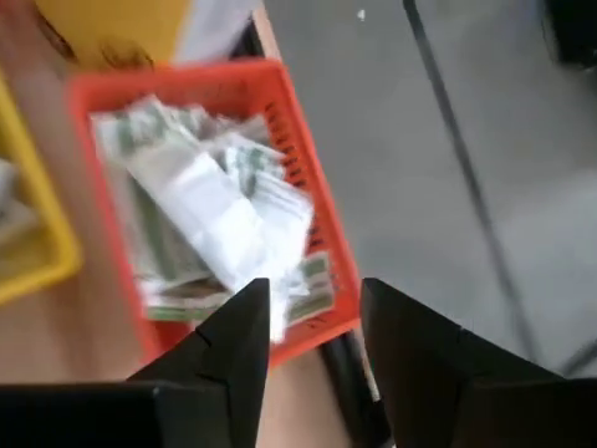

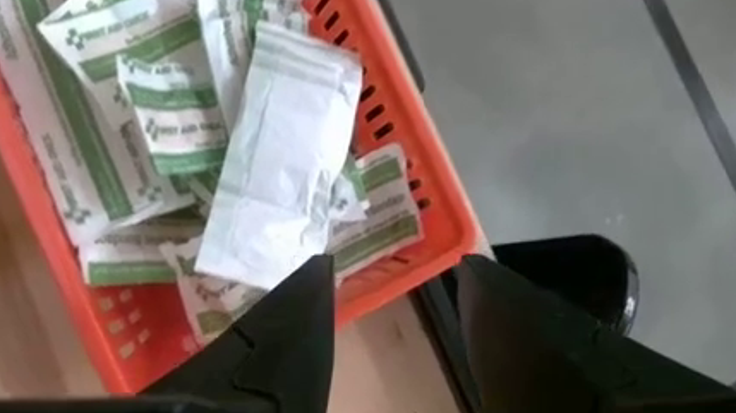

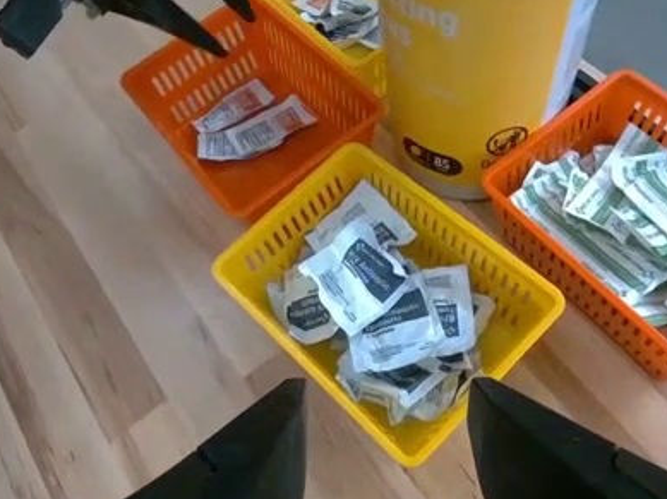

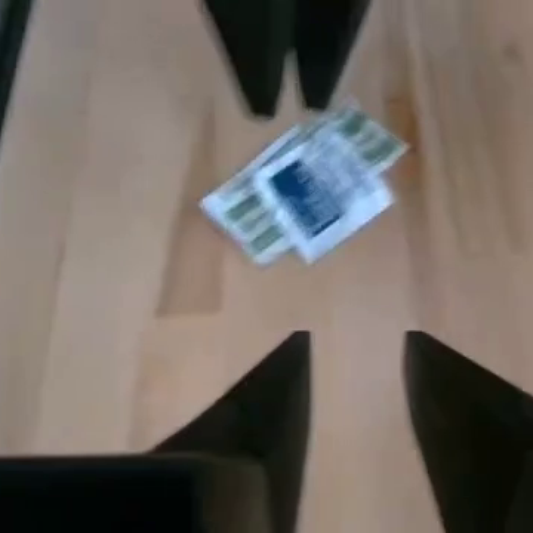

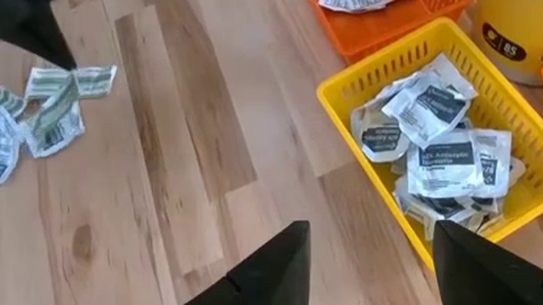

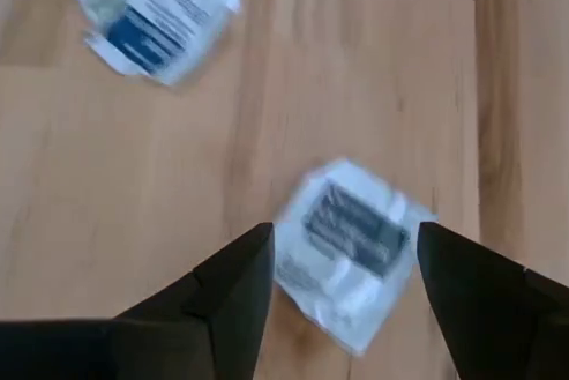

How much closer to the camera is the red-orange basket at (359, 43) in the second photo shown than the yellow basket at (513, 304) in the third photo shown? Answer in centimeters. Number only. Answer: 12
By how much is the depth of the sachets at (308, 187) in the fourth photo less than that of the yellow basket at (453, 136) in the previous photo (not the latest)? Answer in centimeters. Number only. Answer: 7
